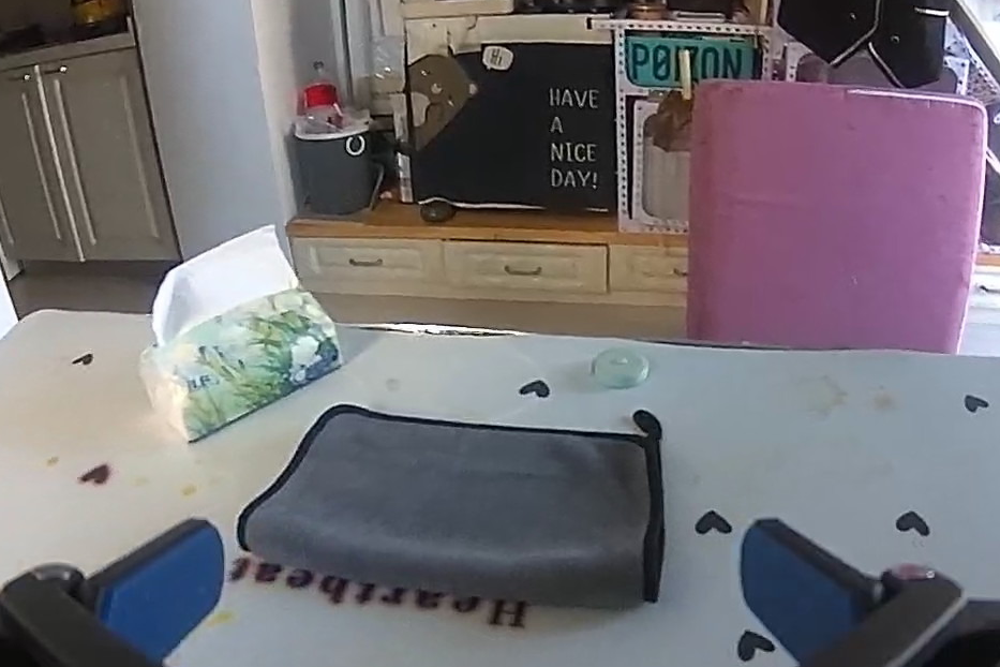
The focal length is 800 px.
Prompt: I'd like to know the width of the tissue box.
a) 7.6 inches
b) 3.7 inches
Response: b)

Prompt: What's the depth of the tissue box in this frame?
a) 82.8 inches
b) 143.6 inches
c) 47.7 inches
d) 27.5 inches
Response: d)

